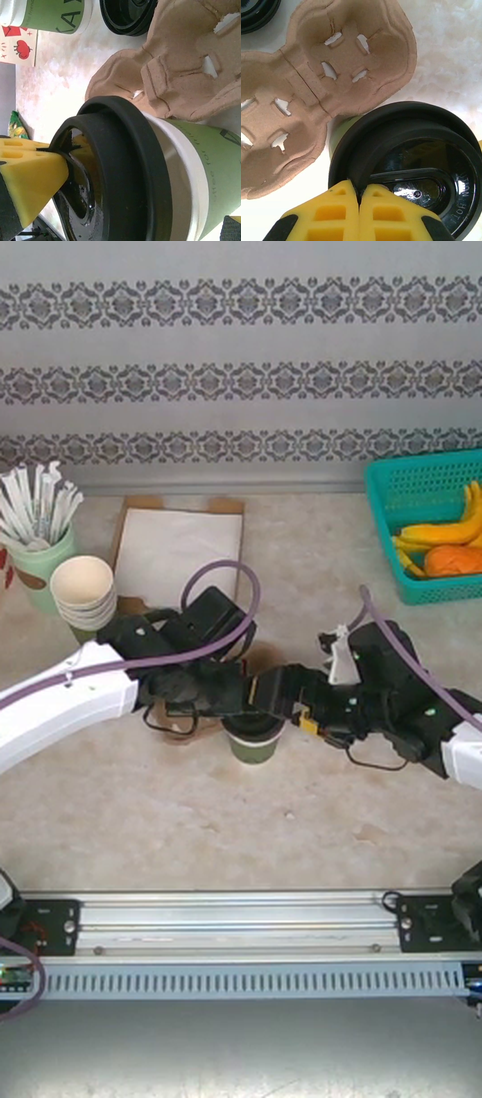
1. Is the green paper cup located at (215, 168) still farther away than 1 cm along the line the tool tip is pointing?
Yes.
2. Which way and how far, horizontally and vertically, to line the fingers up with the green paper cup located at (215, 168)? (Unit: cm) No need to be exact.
Right 5 cm; up 1 cm.
